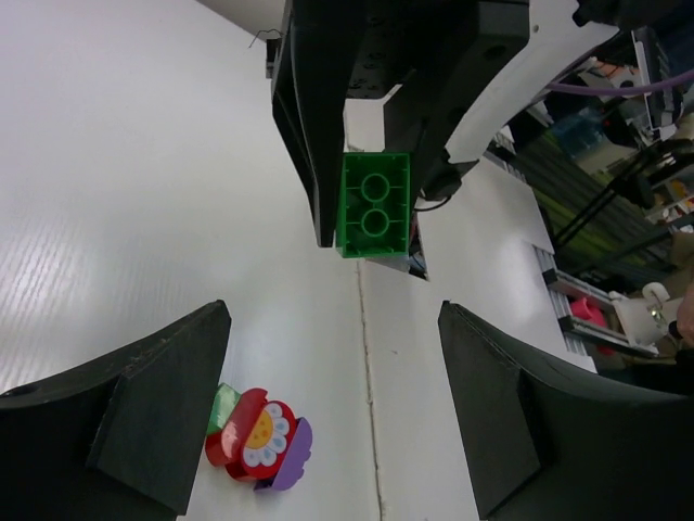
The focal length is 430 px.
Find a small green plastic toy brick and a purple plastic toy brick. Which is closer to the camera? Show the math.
Small green plastic toy brick: at (374, 187), depth: about 20.1 cm
Purple plastic toy brick: at (290, 472), depth: about 34.5 cm
Comparison: 20.1 < 34.5
Answer: small green plastic toy brick
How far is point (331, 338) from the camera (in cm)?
47.3
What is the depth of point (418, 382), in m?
0.521
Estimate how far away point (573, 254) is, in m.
3.399
